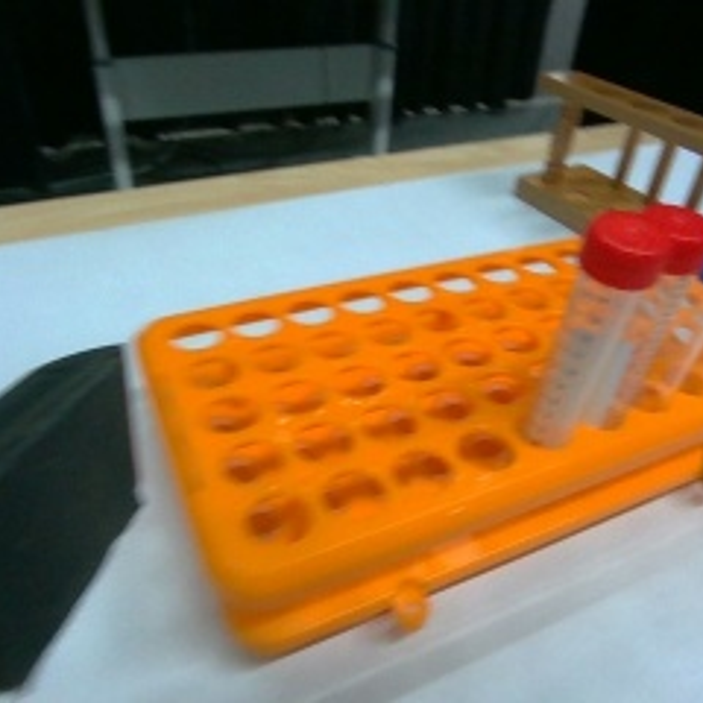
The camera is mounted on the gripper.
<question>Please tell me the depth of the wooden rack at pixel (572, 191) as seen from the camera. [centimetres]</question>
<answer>44.1 centimetres.</answer>
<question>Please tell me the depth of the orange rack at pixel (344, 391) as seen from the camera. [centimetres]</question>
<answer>21.7 centimetres.</answer>
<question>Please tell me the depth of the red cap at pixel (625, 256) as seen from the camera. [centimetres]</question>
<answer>14.3 centimetres.</answer>
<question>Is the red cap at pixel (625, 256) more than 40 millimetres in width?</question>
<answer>No.</answer>
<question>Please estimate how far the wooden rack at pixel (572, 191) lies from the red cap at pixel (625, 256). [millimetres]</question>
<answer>324 millimetres.</answer>
